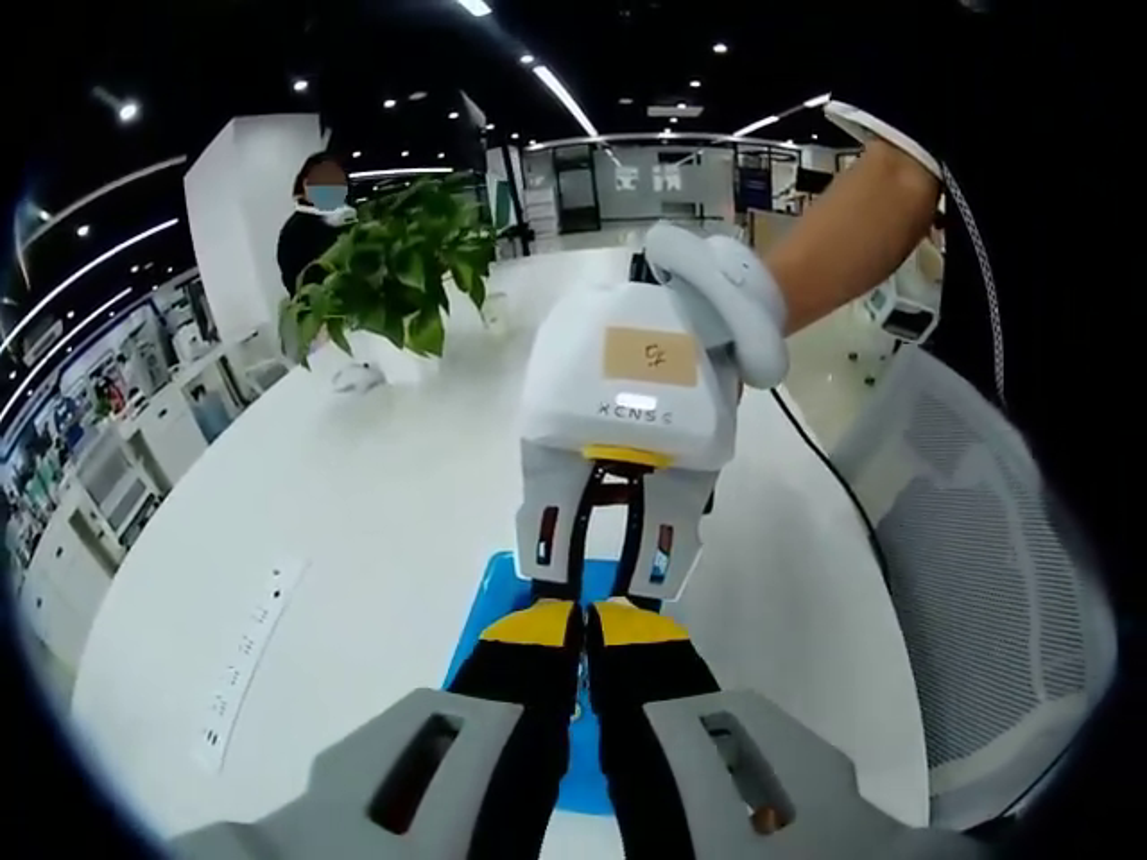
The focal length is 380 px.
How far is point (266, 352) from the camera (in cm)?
181.8
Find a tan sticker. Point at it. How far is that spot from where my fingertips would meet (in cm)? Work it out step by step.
Where the fingertips would meet: at (591, 609), depth ≈ 11.6 cm
Tan sticker: at (638, 353), depth ≈ 10.1 cm
Forward = object depth - fingertip depth = 10.1 - 11.6 = -1.5 cm
Right of the fingertips ≈ 1.2 cm
Down from the fingertips ≈ -8.0 cm
Total distance = √(forward² + right² + down²) = √((-1.5)² + 1.2² + (-8.0)²) = 8.2 cm
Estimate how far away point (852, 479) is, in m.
0.343
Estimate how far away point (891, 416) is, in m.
0.295
